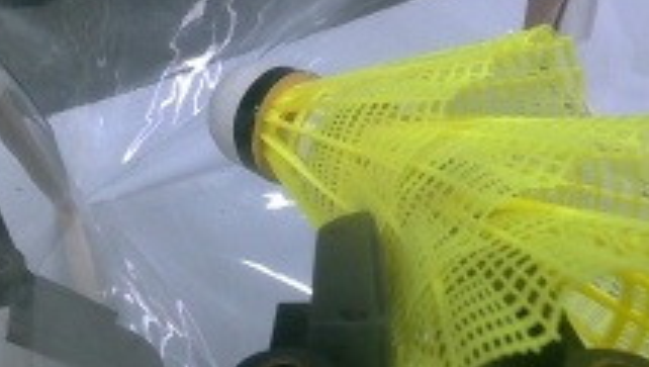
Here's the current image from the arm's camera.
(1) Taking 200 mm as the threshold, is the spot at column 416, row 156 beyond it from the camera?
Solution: nope
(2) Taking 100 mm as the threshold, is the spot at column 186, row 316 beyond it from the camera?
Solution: yep
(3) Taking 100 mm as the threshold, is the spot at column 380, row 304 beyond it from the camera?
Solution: nope
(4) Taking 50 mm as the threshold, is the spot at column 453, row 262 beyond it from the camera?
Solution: yep
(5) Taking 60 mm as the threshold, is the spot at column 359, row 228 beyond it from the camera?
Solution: yep
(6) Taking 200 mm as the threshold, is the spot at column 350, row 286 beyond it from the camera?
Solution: nope
